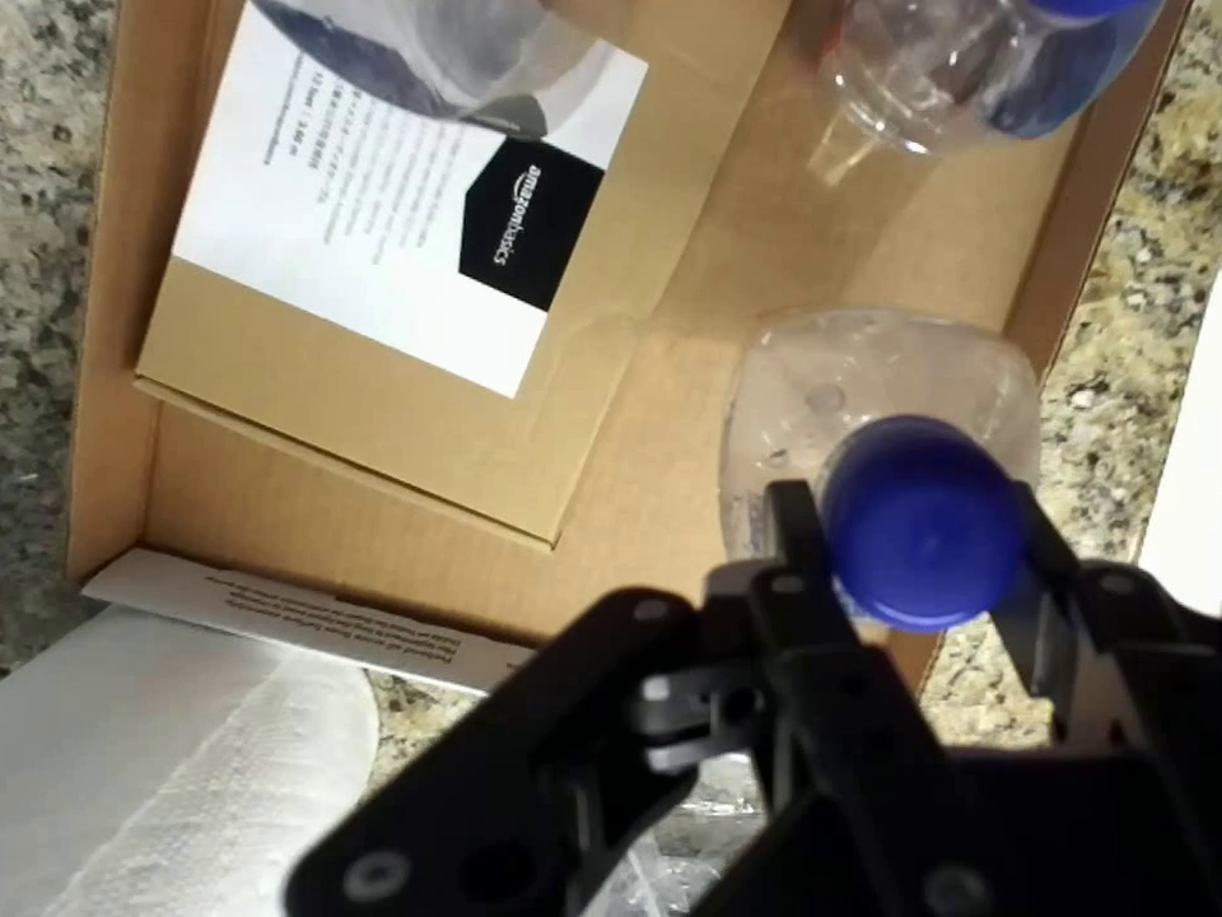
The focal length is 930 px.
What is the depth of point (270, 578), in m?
0.398
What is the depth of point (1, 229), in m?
0.358
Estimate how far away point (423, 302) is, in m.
0.347
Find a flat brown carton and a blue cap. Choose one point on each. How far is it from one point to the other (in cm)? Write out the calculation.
Flat brown carton: pixel (337, 420), depth ~ 35.8 cm
Blue cap: pixel (934, 549), depth ~ 14.8 cm
Gap in the image plane ~ 18.7 cm
Depth gap = 35.8 - 14.8 = 21.0 cm
Total distance = sqrt(gap in the image plane**2 + depth gap**2) = sqrt(18.7**2 + 21.0**2) = 28.1 cm
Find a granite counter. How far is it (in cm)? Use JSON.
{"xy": [4, 293], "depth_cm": 36.4}
